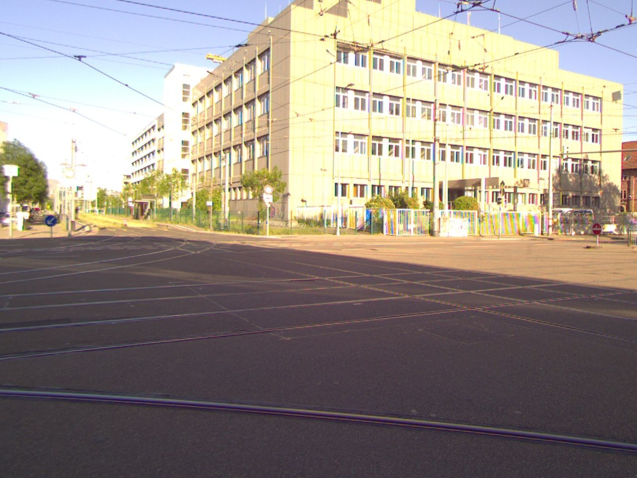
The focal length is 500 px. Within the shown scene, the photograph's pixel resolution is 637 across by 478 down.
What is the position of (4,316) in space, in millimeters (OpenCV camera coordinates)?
(-4926, 1155, 8157)

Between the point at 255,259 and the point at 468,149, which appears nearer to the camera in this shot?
the point at 255,259

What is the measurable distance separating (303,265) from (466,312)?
784cm

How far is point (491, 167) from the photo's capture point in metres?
65.0

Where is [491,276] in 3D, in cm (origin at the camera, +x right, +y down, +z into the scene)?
(447, 93, 1293)

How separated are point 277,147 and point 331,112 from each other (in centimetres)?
692

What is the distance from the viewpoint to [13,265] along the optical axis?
15.7 m

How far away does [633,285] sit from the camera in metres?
11.4

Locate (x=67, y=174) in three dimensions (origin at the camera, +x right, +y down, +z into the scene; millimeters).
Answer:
(-15235, -3793, 31016)

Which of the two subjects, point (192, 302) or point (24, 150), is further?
point (24, 150)

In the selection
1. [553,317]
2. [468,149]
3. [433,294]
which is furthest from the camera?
[468,149]

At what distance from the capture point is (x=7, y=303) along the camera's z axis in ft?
30.2

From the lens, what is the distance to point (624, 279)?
12.5 m

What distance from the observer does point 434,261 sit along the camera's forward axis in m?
16.8

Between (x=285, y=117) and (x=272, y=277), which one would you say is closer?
(x=272, y=277)

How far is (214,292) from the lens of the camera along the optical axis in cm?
1052

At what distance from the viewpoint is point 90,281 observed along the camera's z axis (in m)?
11.9

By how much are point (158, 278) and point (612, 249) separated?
21.3 m

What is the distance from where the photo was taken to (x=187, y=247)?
931 inches

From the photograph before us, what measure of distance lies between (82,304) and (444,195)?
46355 millimetres

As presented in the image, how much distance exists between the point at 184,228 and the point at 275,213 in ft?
33.5

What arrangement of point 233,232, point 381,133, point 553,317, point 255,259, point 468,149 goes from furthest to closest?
1. point 468,149
2. point 381,133
3. point 233,232
4. point 255,259
5. point 553,317

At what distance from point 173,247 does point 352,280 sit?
13.9 meters
